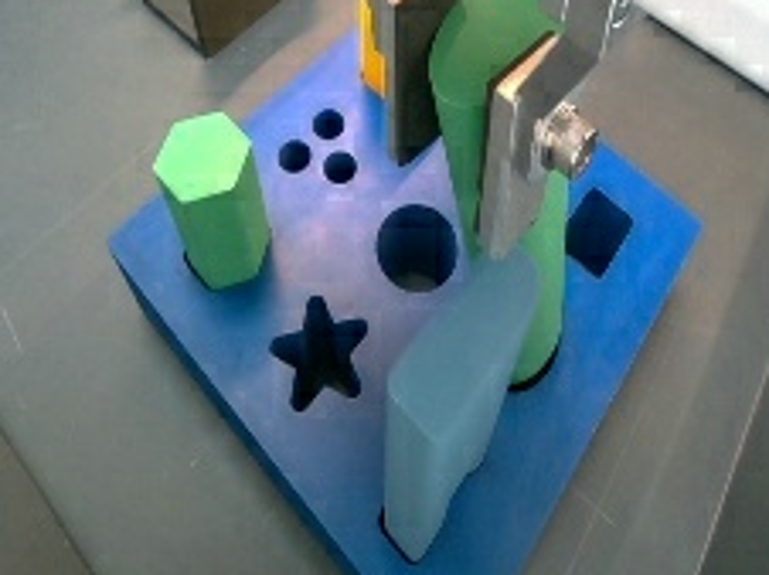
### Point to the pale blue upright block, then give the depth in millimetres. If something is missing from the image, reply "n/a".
column 447, row 426, 150 mm

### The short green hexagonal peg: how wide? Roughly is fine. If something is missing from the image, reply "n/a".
38 mm

